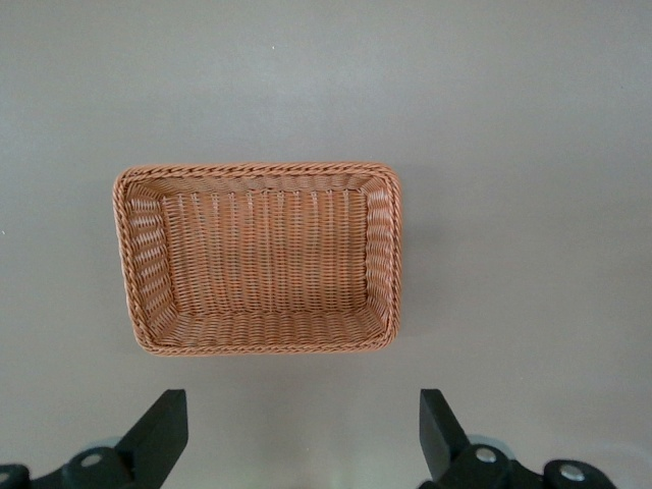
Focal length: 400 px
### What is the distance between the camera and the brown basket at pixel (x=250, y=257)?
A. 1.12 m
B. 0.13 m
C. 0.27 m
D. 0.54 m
D

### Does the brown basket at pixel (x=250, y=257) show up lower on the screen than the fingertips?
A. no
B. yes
A

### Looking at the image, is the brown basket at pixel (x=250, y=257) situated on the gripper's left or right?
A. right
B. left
B

